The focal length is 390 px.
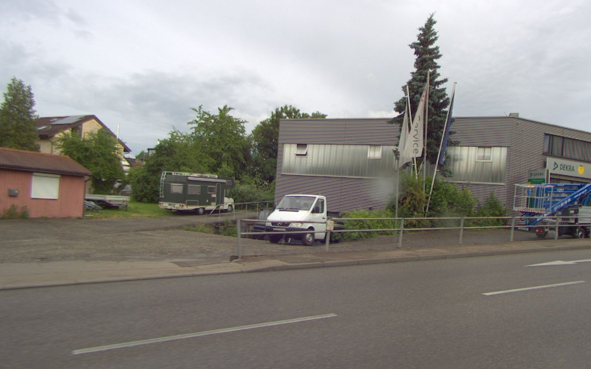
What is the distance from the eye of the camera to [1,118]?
143 ft

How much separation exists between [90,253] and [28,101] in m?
44.7

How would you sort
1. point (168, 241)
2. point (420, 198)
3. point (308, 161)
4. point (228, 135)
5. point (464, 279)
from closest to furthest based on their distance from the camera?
point (464, 279) → point (168, 241) → point (420, 198) → point (308, 161) → point (228, 135)

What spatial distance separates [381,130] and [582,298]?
24.0m

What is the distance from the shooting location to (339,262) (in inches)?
359

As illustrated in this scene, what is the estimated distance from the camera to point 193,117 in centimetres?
5234

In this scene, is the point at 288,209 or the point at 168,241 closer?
the point at 168,241

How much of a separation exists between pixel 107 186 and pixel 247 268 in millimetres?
46580

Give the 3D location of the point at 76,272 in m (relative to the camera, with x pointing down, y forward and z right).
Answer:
(1.55, 7.18, -4.02)

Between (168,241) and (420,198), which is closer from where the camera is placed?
(168,241)

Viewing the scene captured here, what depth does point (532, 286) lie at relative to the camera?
6931 millimetres

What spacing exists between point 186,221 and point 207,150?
29.7 m

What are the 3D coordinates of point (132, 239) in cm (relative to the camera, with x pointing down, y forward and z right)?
(179, 1344, -560)

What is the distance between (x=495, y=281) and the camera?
7.37 metres

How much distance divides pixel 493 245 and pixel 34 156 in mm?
21431

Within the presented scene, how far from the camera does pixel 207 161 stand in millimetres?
51746

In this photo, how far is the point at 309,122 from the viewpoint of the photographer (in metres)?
31.7

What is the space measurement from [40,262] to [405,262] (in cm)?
810

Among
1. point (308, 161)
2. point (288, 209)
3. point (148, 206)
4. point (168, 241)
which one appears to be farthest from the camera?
point (308, 161)

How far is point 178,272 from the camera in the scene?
295 inches

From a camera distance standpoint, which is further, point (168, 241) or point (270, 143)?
point (270, 143)

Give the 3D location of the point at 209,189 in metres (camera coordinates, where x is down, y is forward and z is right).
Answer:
(0.35, 30.17, -6.54)

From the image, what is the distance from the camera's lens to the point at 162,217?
2210cm
